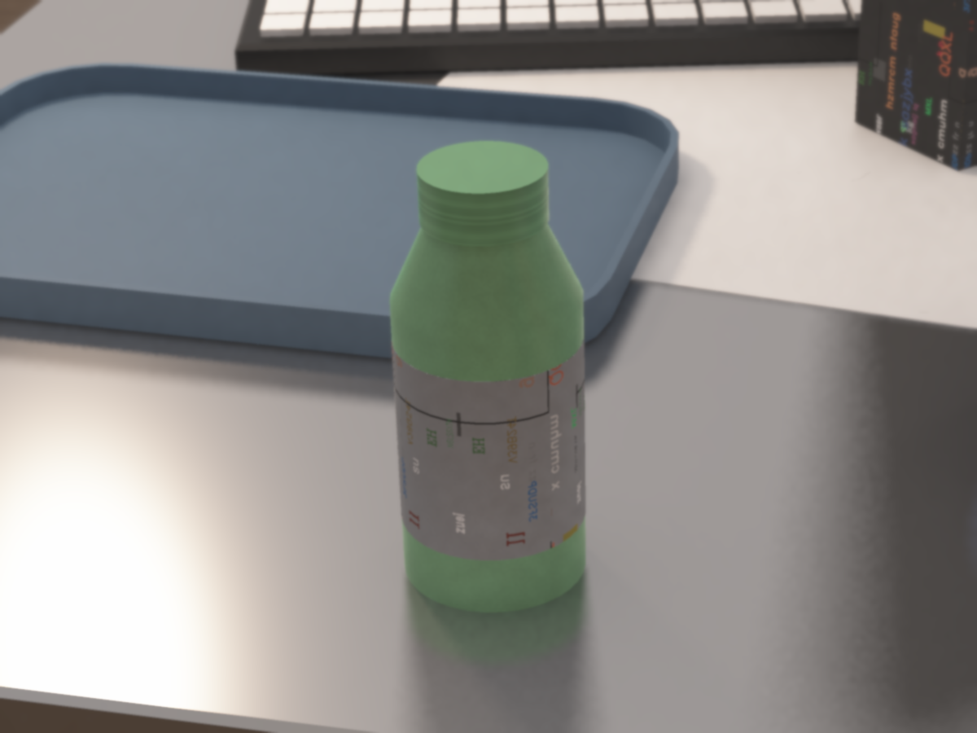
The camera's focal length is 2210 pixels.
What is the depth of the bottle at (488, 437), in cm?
53.1
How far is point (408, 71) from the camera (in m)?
0.85
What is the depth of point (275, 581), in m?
0.55
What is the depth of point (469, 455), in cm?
51.4
